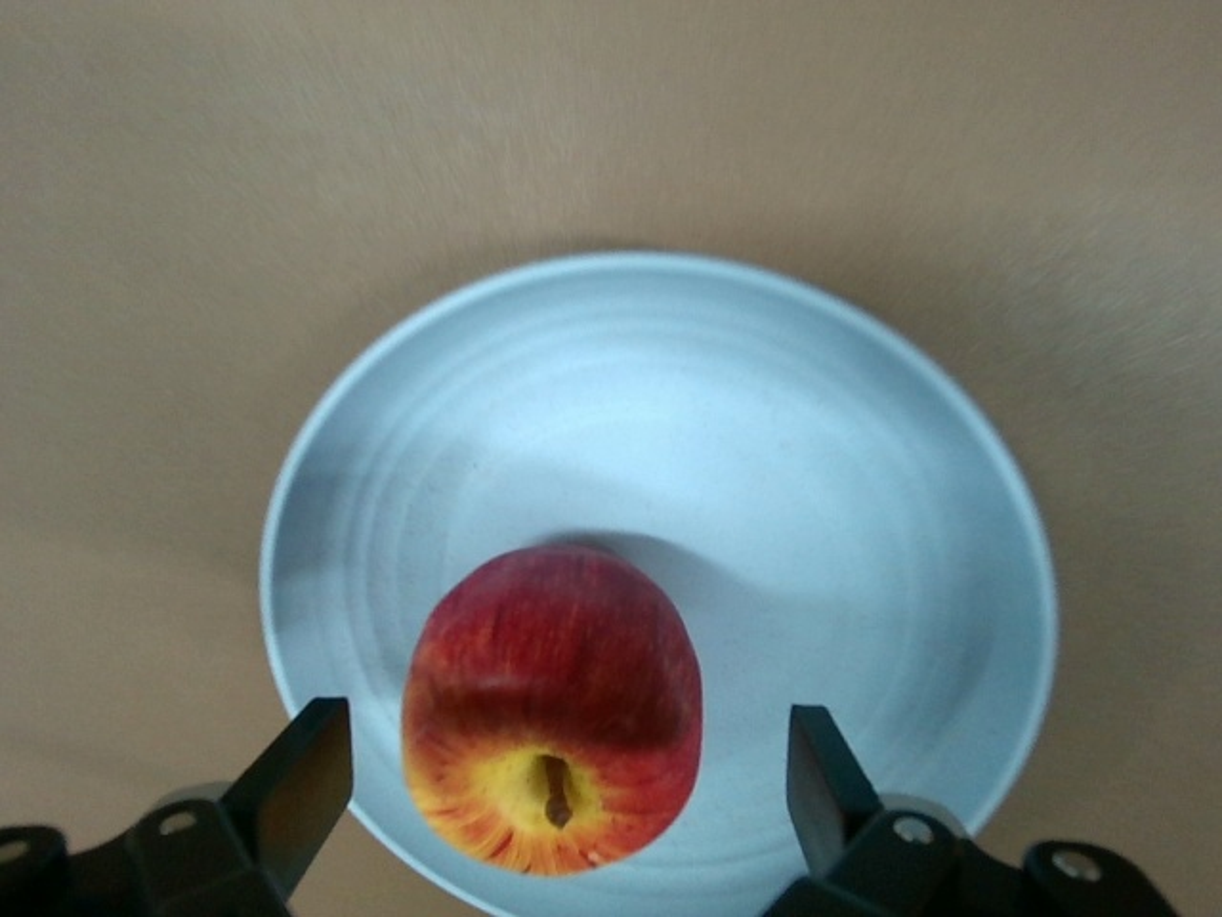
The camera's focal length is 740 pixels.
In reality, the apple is 6.4 centimeters wide.
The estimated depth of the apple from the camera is 14.7 centimeters.
